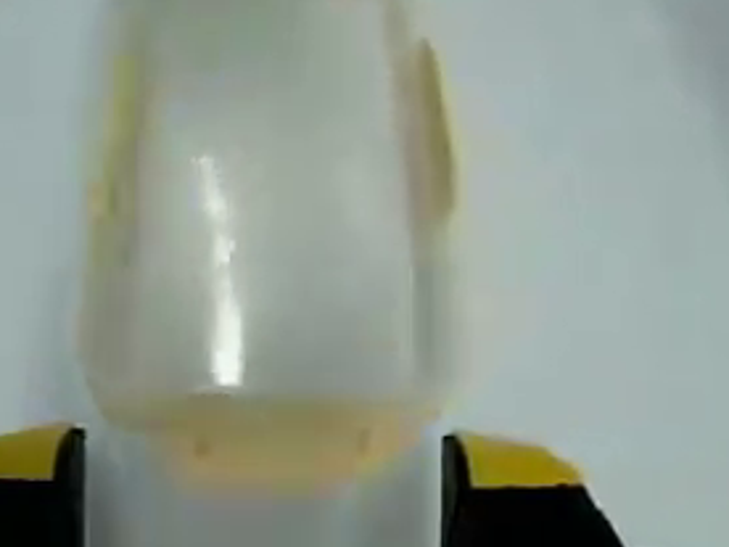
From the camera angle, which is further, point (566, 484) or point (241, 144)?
point (241, 144)

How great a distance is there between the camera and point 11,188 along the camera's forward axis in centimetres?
15.1

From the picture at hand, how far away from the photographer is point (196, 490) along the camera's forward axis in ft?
0.475

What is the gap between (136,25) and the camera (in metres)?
0.178

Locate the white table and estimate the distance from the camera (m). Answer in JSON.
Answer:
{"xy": [709, 183], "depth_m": 0.233}

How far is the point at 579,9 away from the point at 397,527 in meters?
0.240

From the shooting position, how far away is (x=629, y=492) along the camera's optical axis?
0.588 ft

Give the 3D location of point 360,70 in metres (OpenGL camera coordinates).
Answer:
(0.000, 0.074, -0.195)

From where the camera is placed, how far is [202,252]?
0.531 feet

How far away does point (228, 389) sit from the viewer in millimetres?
153

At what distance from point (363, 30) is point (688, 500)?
0.229m

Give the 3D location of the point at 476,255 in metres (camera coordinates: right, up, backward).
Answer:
(0.038, 0.006, -0.188)

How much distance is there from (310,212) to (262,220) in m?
0.015

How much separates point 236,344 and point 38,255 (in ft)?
0.219

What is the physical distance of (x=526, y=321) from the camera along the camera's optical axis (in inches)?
7.31

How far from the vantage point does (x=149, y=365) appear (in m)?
0.149

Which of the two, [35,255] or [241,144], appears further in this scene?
[241,144]

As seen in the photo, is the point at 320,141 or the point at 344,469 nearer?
the point at 344,469

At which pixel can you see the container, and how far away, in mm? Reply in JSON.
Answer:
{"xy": [270, 210], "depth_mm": 171}
